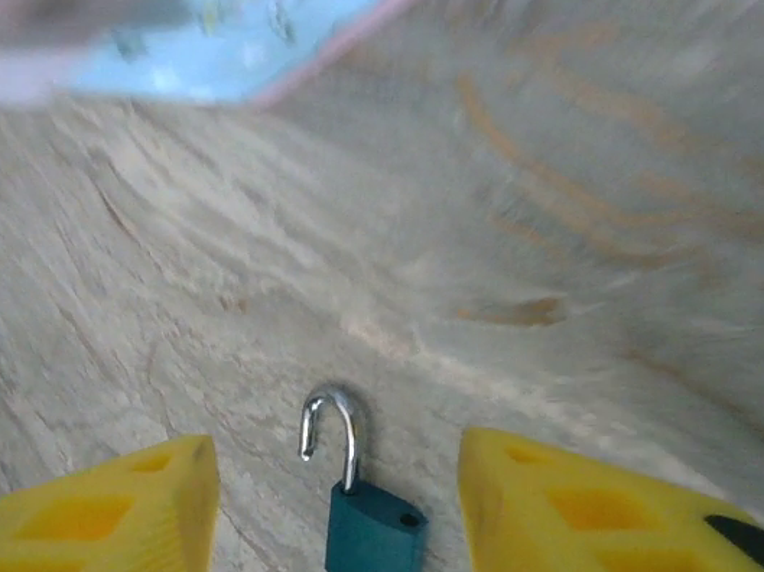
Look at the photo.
> Teleop check: in the wrist view, should I jog up or down to line up with the blurred tin seen at <259, 0>, and how far?
6.9 cm up
> To aim at the padlock seen at <371, 538>, where should the TCP go, across and up or down?
0.8 cm right and 5.0 cm down
> How far into the scene is the blurred tin seen at <259, 0>, counting from the camera?
Around 9.5 cm
